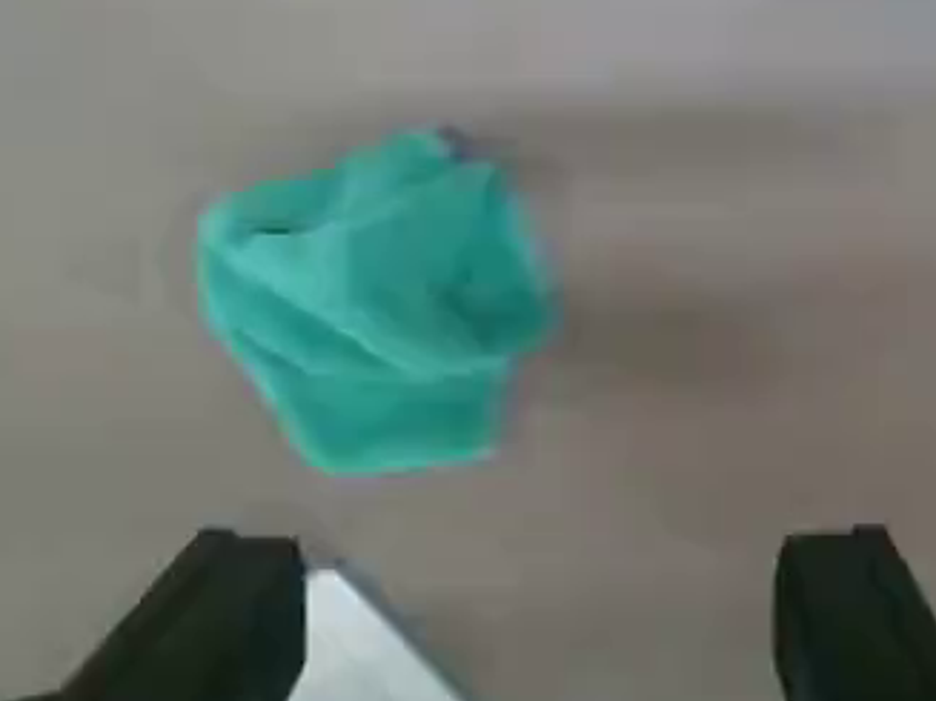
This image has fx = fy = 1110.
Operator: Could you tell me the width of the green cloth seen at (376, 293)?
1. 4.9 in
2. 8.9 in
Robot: 1
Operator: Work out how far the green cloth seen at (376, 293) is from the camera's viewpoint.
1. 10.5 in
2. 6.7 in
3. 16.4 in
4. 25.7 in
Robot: 3
